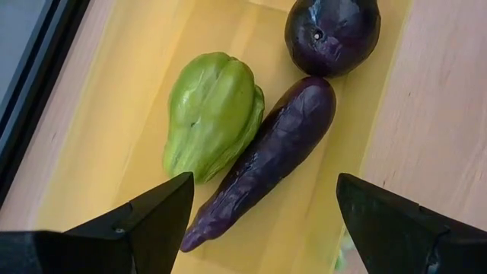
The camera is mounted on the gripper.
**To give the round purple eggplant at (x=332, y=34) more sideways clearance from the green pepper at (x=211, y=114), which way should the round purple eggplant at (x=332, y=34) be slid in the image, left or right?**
right

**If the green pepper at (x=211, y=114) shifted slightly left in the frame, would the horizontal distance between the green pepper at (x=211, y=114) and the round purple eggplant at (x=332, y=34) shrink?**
no

